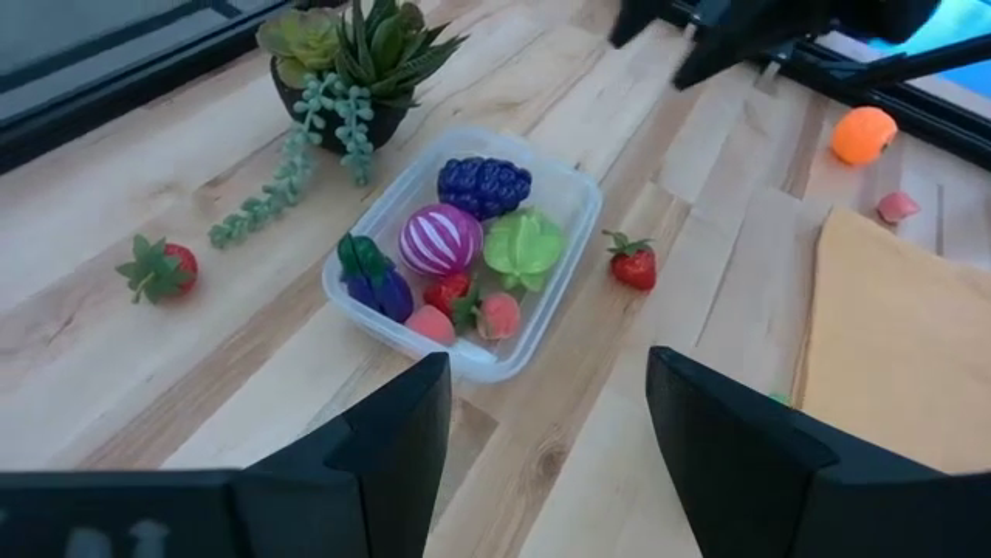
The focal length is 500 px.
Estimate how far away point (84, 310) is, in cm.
28.5
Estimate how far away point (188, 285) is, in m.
0.297
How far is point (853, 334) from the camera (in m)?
0.367
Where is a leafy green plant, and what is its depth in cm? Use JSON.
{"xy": [298, 36], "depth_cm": 33.9}
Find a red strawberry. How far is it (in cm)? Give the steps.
Pixel: (449, 289)
Edges: (436, 307), (459, 272)
Apparent size = √((459 − 436)² + (307 − 272)²) = 42 px
Physical size ≈ 2.5 cm
Distance = focal length × physical size / apparent size = 500 × 2.5 / 42 = 29.8 cm
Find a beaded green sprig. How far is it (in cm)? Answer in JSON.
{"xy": [329, 95], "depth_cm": 33.7}
